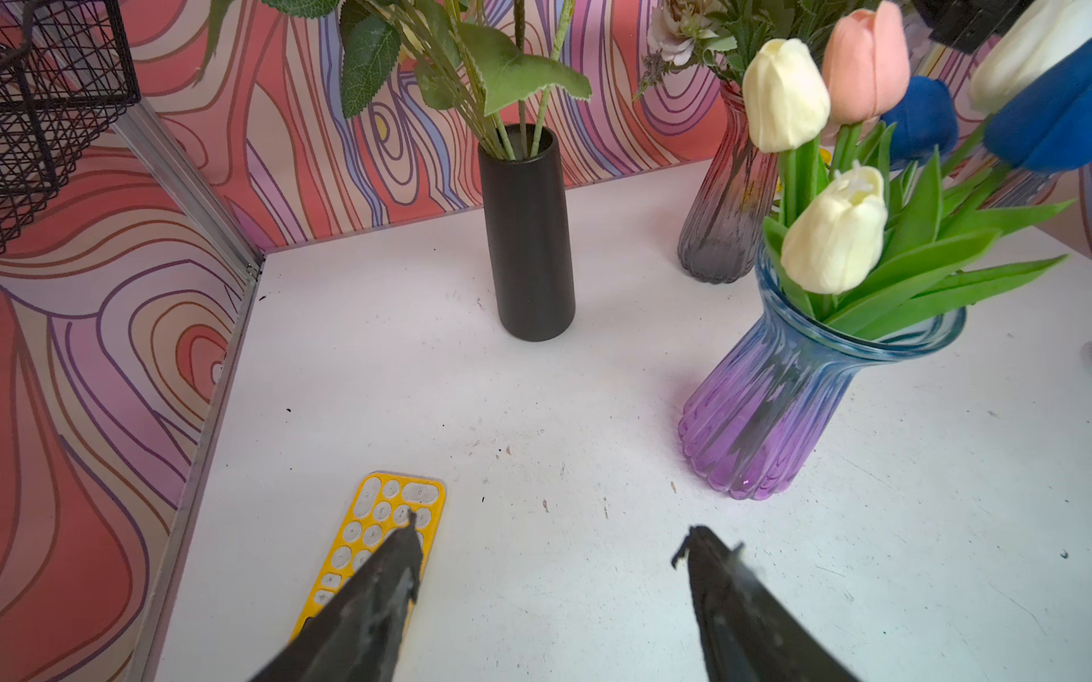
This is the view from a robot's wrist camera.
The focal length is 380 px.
Prompt: If the photo is cropped starting at the upper edge, would the black vase be removed before the yellow calculator?
A) no
B) yes
Response: B)

Prompt: If the photo were read like a map with north at the top, which of the yellow calculator or the black vase would be further north?
A) the black vase
B) the yellow calculator
Response: A)

